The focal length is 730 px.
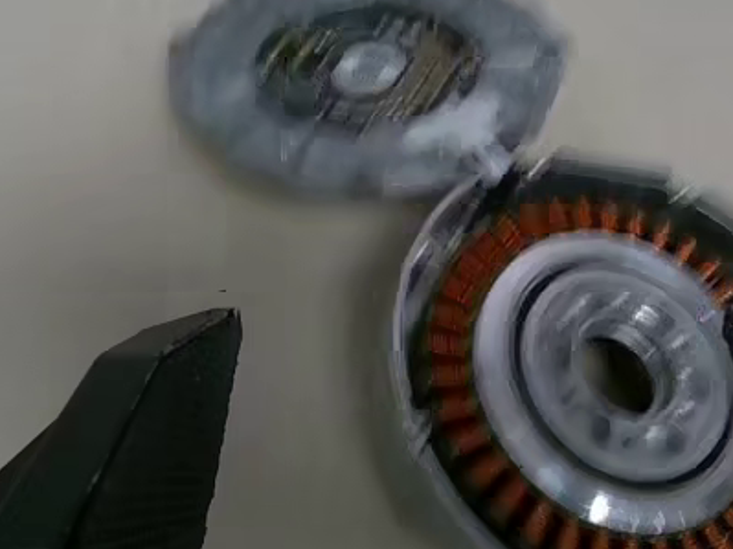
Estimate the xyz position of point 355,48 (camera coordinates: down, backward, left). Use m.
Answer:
(-0.055, -0.178, 0.003)

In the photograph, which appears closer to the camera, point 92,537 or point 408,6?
point 92,537

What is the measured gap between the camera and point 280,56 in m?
0.176

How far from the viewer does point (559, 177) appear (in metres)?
0.159

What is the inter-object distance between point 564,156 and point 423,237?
0.201 feet

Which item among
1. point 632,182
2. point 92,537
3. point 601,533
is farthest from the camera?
point 632,182

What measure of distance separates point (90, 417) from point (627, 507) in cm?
9.9

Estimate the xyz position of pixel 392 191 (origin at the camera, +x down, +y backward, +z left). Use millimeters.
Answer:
(-20, -176, -6)

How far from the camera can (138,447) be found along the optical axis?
6.8 centimetres

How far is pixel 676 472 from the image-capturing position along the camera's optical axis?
13.4 cm

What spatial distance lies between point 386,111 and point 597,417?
8.2 centimetres

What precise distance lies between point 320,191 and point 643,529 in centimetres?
9.8

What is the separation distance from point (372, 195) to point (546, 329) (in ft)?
0.179

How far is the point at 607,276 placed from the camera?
150mm

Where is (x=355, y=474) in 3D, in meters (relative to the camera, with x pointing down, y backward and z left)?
(0.039, -0.141, 0.002)

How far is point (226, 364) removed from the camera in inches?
3.82

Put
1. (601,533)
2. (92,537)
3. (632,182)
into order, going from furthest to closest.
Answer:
(632,182) → (601,533) → (92,537)

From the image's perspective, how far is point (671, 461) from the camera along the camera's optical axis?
135 mm

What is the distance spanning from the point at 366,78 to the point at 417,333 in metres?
0.065

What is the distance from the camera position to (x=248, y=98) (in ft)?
0.556

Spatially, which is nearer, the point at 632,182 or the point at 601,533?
the point at 601,533

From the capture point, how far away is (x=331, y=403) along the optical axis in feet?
0.482

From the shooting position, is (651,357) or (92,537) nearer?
(92,537)
